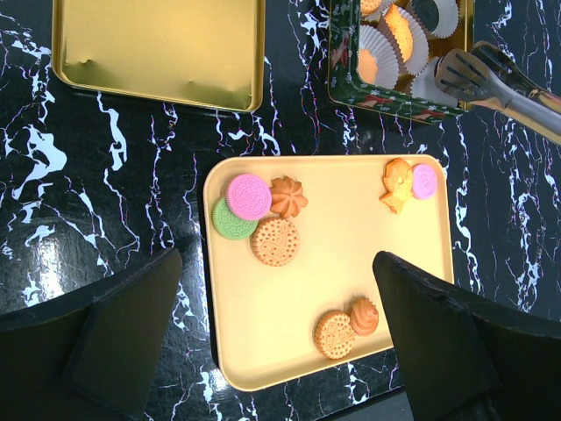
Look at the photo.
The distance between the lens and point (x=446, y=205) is 0.432 metres.
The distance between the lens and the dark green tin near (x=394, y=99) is 0.366 metres.
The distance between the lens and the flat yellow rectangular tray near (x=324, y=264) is 0.369 metres.
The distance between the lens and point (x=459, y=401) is 0.080 metres.
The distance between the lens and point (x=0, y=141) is 0.257 metres.
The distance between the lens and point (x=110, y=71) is 0.288 metres.
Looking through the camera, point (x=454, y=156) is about 0.460 metres away.
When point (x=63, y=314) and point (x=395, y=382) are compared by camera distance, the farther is point (x=395, y=382).
